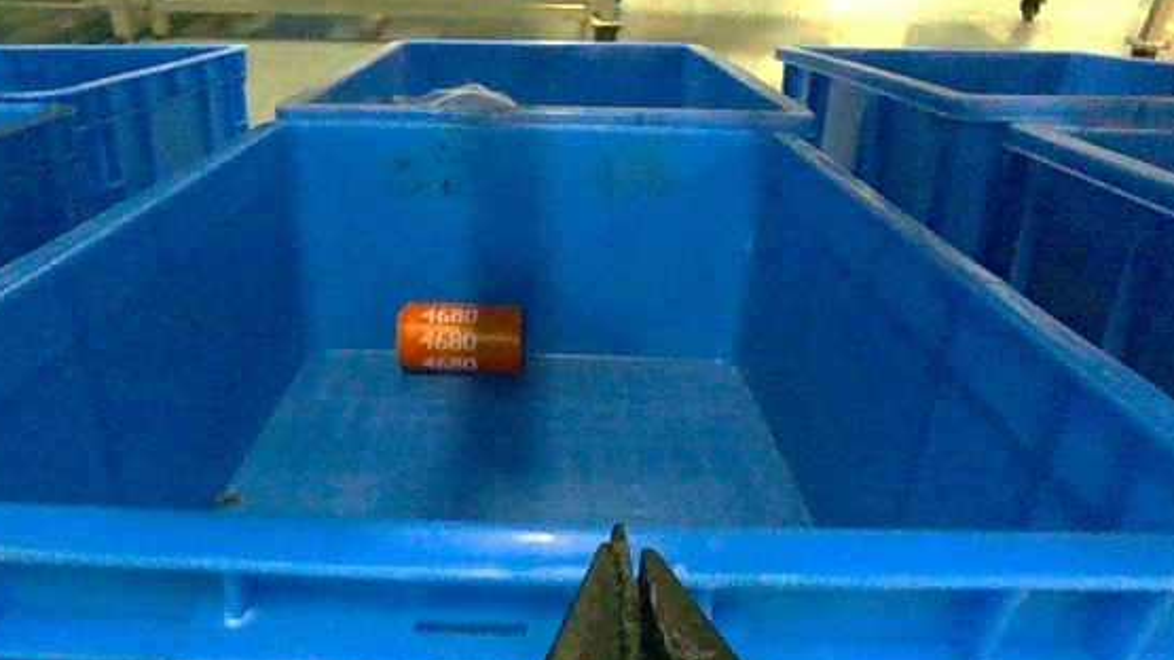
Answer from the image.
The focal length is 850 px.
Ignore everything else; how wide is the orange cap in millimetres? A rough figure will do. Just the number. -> 45
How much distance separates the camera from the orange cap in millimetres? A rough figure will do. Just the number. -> 543
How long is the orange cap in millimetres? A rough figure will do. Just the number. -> 79
